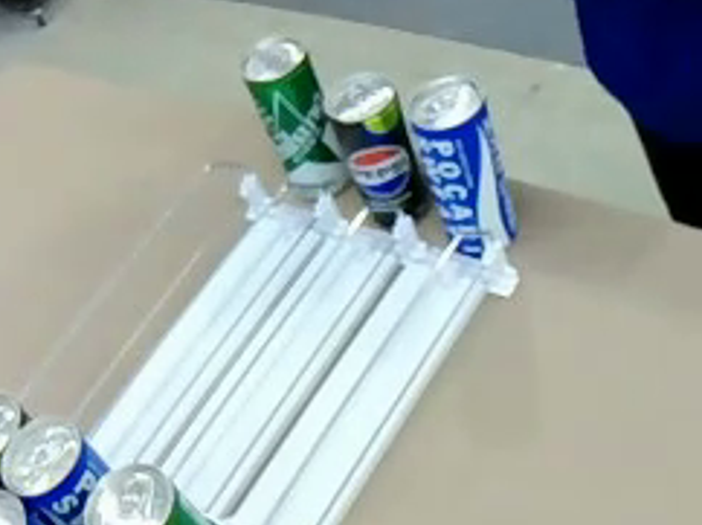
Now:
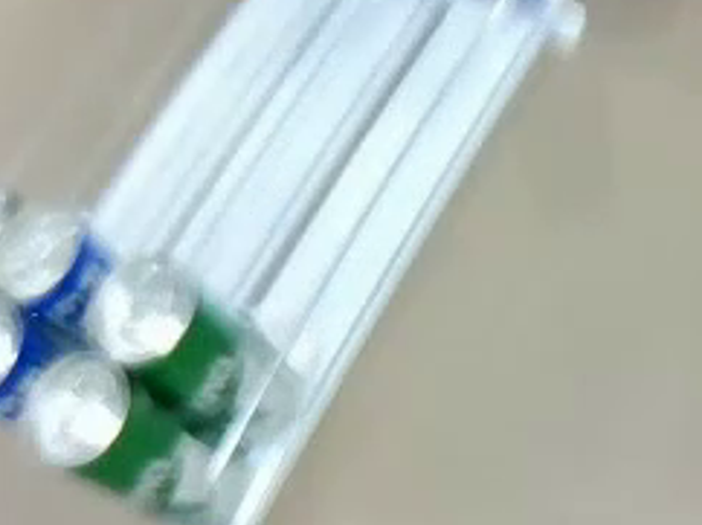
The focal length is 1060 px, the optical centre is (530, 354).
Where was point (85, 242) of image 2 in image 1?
[82, 454]
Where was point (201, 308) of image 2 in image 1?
[177, 511]
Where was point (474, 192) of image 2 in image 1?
[418, 429]
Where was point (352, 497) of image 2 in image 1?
out of view
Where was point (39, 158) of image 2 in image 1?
[43, 386]
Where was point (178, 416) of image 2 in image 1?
out of view
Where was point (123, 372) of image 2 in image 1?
out of view
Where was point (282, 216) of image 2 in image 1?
[253, 446]
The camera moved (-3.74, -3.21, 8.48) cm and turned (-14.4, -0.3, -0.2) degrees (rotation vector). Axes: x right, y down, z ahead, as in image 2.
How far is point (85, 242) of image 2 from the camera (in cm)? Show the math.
Same point in image 1: (82, 454)
Lens distortion: too large to triangulate
Estimated depth ≈ 46.3 cm
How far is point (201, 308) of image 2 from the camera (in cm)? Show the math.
Same point in image 1: (177, 511)
Lens distortion: too large to triangulate
Estimated depth ≈ 43.9 cm
